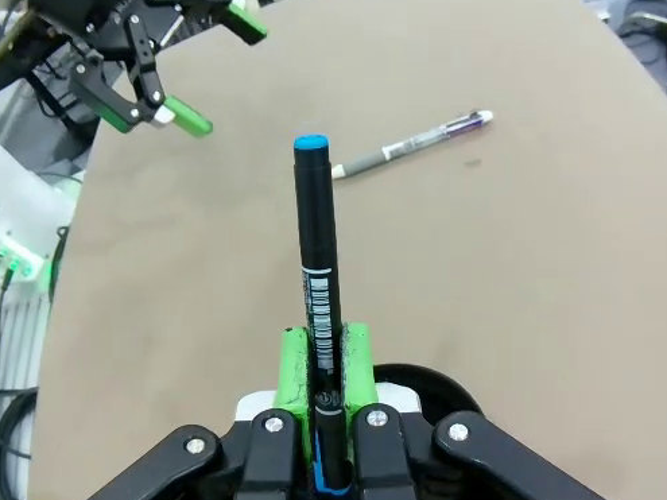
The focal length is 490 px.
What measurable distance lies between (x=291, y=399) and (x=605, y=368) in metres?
0.222

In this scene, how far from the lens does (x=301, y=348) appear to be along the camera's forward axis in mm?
128

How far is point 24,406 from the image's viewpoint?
1.752ft

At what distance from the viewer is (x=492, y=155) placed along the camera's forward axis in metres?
0.352

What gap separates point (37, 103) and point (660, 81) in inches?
127.90

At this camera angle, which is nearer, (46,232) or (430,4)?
(430,4)

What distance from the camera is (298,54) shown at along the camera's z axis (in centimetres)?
49.7

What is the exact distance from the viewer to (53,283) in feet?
1.981

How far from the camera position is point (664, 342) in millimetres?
243

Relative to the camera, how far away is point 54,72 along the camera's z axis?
8.061ft

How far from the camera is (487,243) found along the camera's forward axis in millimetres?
316

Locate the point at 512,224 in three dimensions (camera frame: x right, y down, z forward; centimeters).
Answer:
(12.2, -1.7, 31.8)

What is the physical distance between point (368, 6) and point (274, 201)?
0.283 meters

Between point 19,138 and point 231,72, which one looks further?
point 19,138

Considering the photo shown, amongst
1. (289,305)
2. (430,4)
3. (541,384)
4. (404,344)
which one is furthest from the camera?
(430,4)

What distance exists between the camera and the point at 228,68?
0.529 meters

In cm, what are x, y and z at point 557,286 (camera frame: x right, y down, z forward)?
(14.1, 2.3, 28.5)

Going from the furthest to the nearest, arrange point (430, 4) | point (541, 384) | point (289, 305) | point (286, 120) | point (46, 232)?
point (46, 232) > point (430, 4) > point (286, 120) > point (289, 305) > point (541, 384)

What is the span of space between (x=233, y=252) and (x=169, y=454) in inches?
11.71

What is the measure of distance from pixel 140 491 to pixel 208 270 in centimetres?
30.7

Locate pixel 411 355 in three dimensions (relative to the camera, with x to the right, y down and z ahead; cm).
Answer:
(4.8, 6.4, 29.2)

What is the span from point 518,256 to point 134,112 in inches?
10.46
